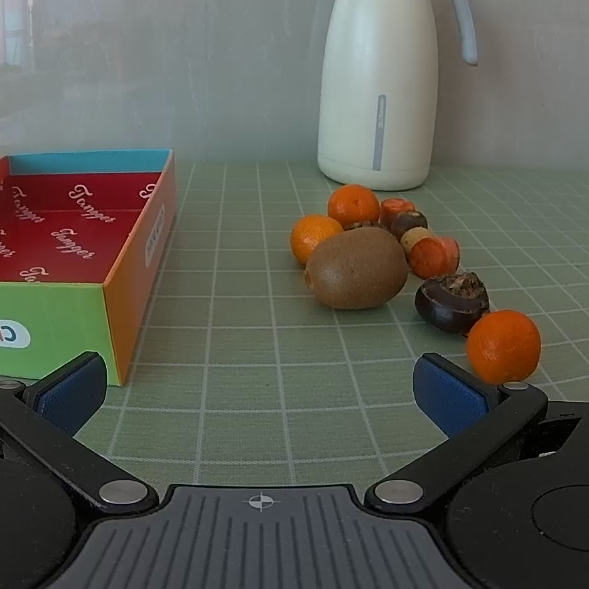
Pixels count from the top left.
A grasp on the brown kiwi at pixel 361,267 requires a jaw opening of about 2.3 inches.
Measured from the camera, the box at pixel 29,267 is 12.3 inches away.
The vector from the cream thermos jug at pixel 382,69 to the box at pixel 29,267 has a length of 14.2 inches.
